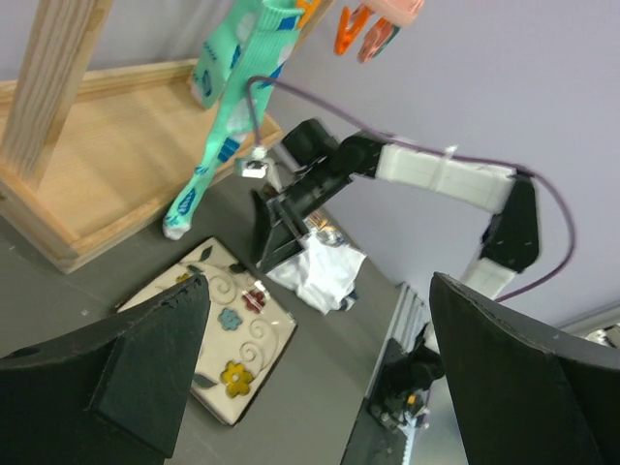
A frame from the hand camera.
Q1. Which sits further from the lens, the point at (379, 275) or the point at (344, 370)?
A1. the point at (379, 275)

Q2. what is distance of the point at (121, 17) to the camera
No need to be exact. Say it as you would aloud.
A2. sixty-one centimetres

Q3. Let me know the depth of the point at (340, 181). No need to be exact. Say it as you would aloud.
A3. fifty-nine centimetres

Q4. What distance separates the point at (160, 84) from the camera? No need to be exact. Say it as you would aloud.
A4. seventy-four centimetres

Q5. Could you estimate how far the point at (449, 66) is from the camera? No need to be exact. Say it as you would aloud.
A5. seventy-four centimetres

